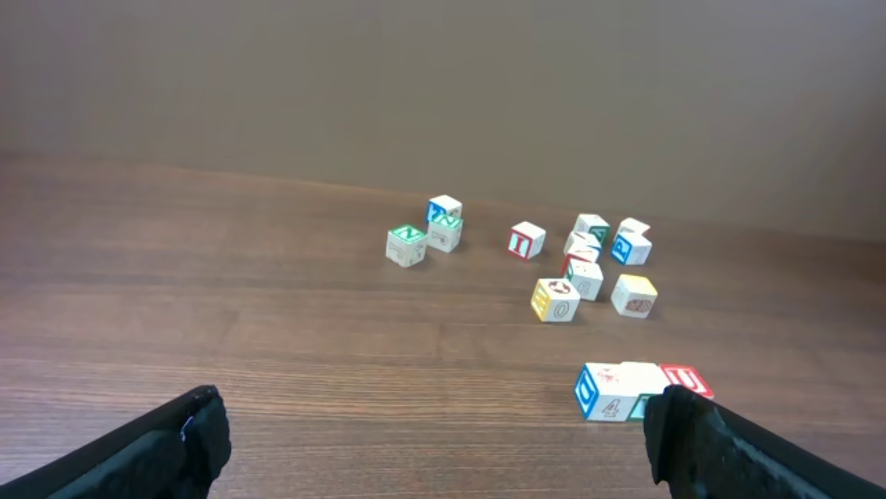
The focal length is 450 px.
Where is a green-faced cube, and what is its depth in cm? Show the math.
Location: (407, 240)
Edges: (386, 241), (424, 250)
Apparent span = √((424 − 386)² + (250 − 241)²) = 39 px
True span ≈ 4.0 cm
Distance from the camera = focal length × true span / apparent span = 450 × 4.0 / 39 = 46.2 cm
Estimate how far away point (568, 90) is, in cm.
57.9
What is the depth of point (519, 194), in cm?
65.0
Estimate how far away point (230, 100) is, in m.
0.548
